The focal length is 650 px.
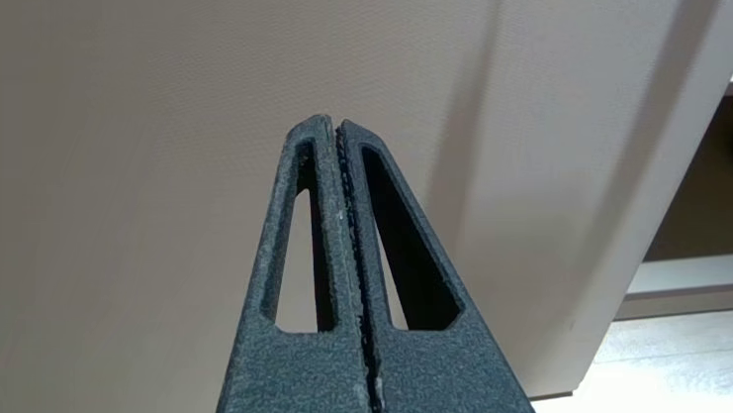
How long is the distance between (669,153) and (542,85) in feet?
0.55

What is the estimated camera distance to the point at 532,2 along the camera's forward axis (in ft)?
1.55

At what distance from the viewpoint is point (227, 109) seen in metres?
0.47

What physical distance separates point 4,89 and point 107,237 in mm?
164

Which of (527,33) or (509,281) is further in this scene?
(509,281)

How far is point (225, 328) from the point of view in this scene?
0.65 m

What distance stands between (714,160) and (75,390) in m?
1.05

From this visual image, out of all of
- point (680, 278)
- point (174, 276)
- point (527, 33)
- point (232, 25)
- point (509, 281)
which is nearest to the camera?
point (232, 25)

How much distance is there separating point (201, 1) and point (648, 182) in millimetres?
451

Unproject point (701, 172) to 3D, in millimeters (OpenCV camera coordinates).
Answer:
(543, -58, 1141)

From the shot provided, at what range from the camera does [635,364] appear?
38.00 inches

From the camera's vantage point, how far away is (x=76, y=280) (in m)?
0.56

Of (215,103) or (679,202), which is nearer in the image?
(215,103)

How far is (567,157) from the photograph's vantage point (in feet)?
1.95

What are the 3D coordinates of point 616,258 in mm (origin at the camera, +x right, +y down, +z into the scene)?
(255, 53, 718)

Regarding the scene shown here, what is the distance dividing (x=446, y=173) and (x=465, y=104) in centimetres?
7.2

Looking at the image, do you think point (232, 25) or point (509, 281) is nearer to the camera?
point (232, 25)

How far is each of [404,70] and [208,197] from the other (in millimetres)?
191

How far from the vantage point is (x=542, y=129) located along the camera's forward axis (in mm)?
563

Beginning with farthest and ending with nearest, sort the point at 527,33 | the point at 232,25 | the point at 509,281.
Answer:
the point at 509,281
the point at 527,33
the point at 232,25

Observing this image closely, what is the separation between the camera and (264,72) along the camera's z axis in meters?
0.46

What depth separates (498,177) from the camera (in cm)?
59.3

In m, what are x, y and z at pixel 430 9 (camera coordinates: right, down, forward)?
(0.043, -0.139, 0.457)
